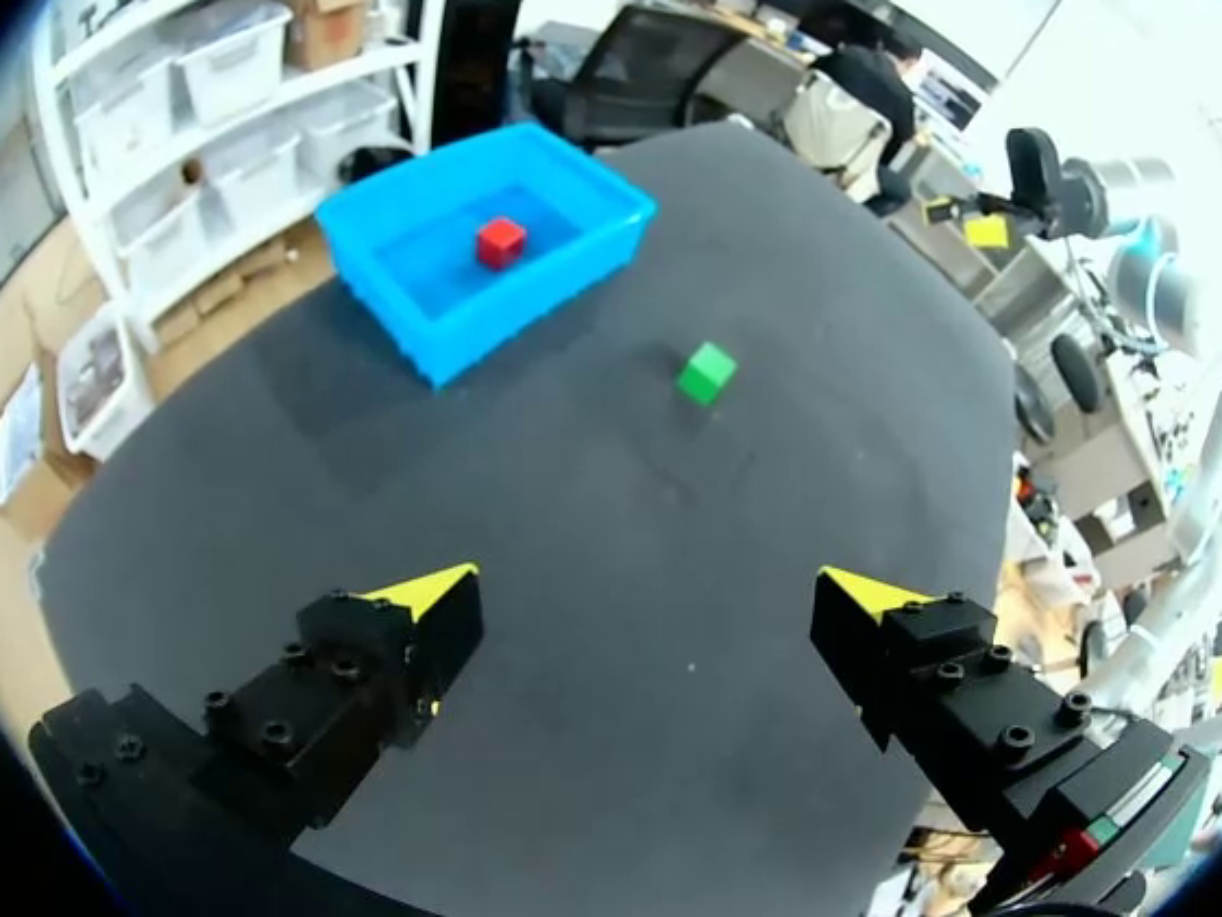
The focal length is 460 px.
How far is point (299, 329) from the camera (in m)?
0.275
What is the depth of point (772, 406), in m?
0.384
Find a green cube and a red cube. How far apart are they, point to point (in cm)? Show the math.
Green cube: pixel (711, 367), depth ≈ 34.4 cm
Red cube: pixel (499, 240), depth ≈ 34.0 cm
Difference across the image ≈ 19.6 cm
Depth difference = 34.4 - 34.0 = 0.4 cm
Total distance = √(difference across the image² + depth difference²) = √(19.6² + 0.4²) = 19.6 cm
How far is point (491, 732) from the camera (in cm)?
19.6
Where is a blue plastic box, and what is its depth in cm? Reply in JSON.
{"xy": [401, 229], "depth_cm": 33.9}
